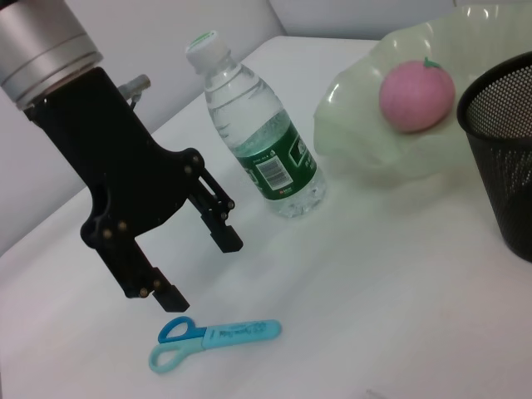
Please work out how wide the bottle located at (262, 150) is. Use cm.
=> 5.9 centimetres
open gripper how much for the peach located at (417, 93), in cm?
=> 6.4 centimetres
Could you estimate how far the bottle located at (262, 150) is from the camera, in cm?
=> 42.3 centimetres
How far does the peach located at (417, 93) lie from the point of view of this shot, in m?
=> 0.436 metres
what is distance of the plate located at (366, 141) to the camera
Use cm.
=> 48.1 centimetres
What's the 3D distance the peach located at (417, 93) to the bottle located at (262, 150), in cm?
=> 14.3 centimetres
